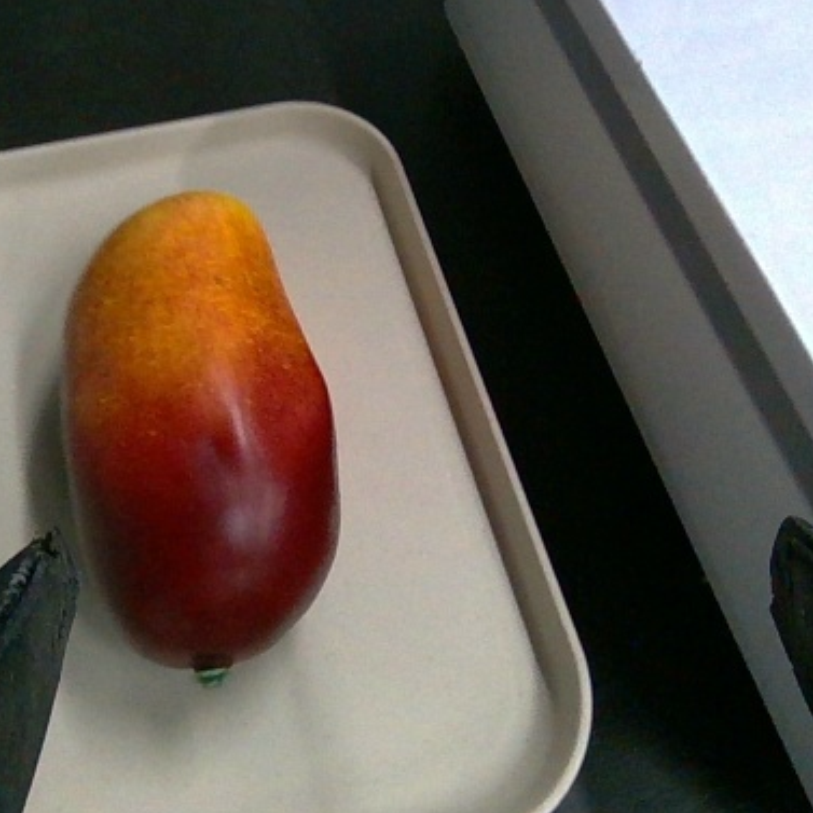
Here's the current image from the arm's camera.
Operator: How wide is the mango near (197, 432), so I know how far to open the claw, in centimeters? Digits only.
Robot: 5.7
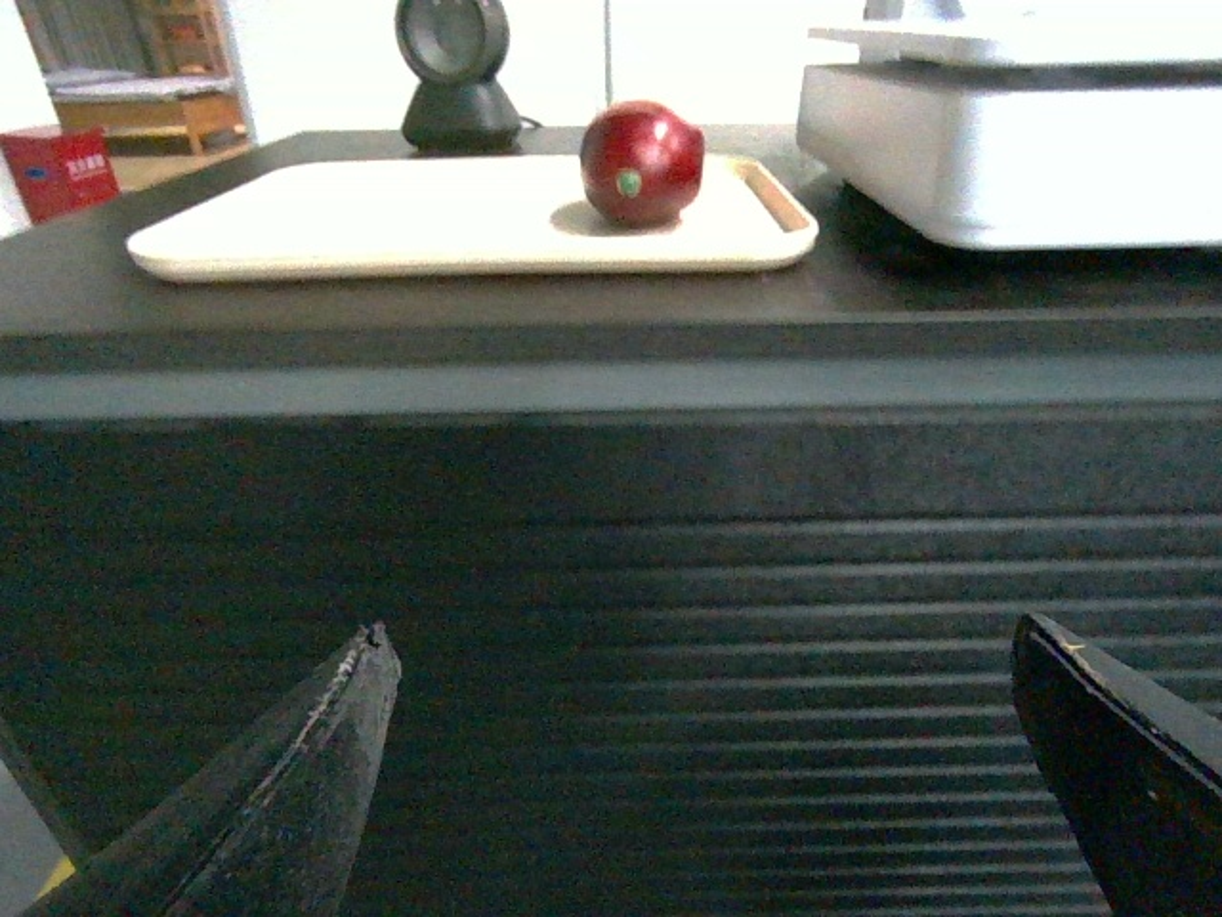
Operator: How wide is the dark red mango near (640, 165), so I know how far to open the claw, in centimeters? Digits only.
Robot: 6.0
